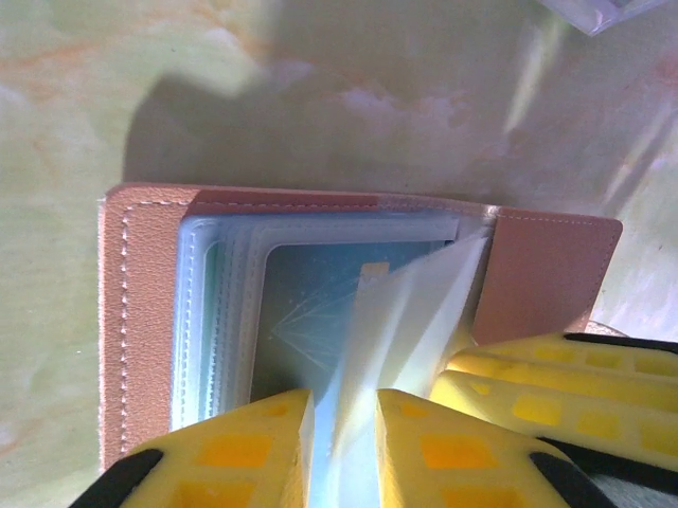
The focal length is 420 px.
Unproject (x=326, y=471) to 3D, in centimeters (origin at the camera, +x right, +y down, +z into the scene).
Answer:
(-0.3, 5.6, 10.7)

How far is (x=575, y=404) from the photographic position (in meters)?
0.093

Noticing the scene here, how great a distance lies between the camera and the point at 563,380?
0.107m

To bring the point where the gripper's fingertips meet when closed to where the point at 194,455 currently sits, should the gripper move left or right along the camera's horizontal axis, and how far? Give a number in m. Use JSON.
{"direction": "left", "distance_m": 0.023}

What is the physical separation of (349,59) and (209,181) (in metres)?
0.039

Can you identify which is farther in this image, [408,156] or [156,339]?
[408,156]

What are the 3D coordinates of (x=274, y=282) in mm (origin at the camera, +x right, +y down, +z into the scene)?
(-12, 5, 80)

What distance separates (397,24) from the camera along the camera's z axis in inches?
3.60

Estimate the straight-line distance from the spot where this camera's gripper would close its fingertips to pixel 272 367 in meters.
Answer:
0.018

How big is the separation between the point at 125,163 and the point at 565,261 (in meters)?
0.135

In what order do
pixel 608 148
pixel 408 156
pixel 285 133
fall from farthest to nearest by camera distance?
pixel 608 148 > pixel 408 156 > pixel 285 133

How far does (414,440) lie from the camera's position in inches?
2.64

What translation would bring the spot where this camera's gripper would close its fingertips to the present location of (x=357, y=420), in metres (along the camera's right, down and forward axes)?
(0.004, 0.014, 0.014)

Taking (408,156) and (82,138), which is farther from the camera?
(408,156)

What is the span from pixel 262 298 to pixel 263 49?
0.047m

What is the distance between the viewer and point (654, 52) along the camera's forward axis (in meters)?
0.160

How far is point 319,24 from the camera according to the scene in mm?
82

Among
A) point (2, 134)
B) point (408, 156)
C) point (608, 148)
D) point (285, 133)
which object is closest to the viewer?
point (2, 134)

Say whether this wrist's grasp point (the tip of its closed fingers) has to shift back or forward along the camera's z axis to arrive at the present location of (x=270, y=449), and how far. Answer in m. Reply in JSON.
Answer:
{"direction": "back", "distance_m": 0.030}

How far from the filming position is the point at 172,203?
7.3 cm

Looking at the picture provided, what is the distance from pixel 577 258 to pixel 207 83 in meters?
0.132

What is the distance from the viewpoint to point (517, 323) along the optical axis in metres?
0.138

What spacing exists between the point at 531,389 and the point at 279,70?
0.093 metres

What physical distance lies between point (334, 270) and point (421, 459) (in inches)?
1.59

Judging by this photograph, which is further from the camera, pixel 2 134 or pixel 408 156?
pixel 408 156

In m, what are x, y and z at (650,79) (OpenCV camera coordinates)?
(0.125, -0.070, 0.165)

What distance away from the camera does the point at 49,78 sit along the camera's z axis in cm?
6.1
